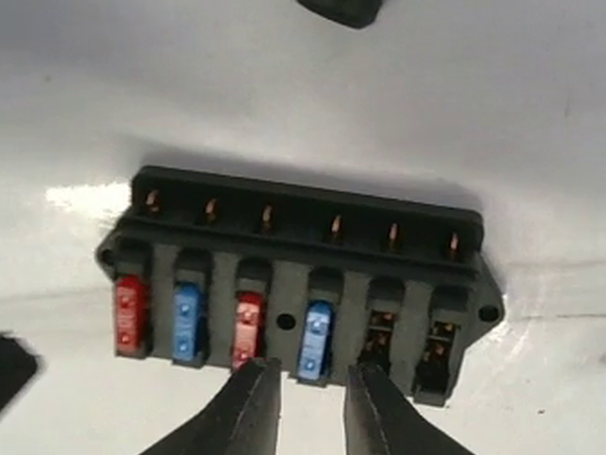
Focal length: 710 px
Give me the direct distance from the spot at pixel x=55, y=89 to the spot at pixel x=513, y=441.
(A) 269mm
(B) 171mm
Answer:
(B) 171mm
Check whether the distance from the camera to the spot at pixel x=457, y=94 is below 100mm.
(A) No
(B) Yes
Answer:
(A) No
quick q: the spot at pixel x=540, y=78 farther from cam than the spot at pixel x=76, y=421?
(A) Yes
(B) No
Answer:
(B) No
